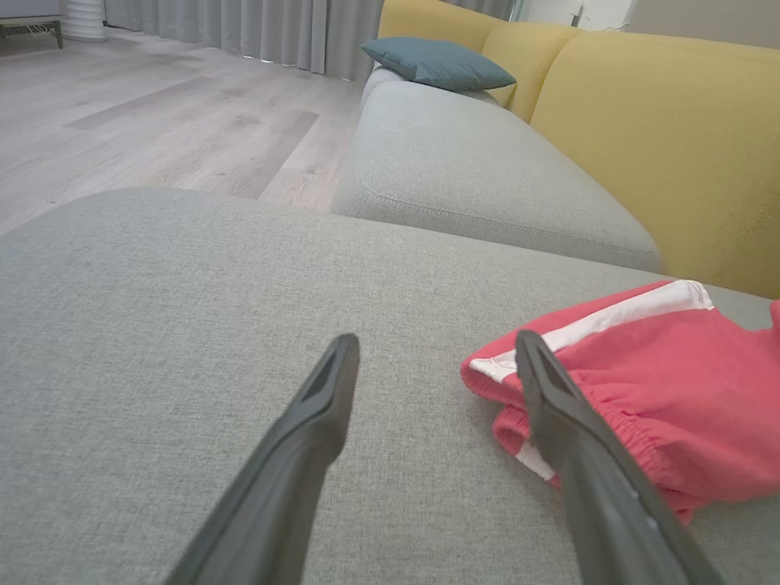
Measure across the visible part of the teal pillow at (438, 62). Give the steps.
True size ≈ 65.5 cm
Endpoints: (363, 44), (514, 82)
Apparent size = √((514 - 363)² + (82 - 44)²) = 156 px
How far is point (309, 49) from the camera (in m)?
3.150
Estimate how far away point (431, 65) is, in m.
1.468
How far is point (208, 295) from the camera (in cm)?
25.3
